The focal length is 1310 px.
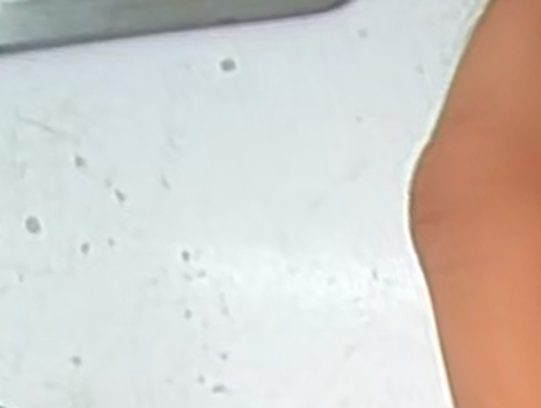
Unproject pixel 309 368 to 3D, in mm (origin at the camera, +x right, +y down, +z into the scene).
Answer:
(6, 25, 199)

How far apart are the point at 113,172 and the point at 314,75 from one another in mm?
40

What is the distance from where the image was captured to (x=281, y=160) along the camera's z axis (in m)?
0.22

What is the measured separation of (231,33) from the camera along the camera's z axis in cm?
23.4

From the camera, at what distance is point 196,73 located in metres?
0.23

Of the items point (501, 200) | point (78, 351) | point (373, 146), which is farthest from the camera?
point (373, 146)

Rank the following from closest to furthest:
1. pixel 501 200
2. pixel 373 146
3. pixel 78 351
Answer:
1. pixel 501 200
2. pixel 78 351
3. pixel 373 146

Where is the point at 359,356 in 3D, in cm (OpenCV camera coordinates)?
(1.3, 2.3, 20.0)

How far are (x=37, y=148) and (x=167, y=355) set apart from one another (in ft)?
0.15

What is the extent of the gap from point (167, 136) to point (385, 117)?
3.7cm

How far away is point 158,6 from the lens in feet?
0.77

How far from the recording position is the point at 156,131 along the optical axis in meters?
0.22

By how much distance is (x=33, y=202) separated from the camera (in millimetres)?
214

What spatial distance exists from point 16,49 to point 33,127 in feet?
0.06

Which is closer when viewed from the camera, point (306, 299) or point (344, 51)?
point (306, 299)

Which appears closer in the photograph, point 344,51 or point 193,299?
point 193,299

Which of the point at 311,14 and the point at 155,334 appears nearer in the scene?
the point at 155,334

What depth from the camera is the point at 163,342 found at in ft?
0.66

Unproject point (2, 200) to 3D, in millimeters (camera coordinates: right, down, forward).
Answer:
(-44, -1, 213)

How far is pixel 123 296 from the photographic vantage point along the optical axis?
8.05 inches

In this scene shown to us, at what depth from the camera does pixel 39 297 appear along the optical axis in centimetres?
20.4
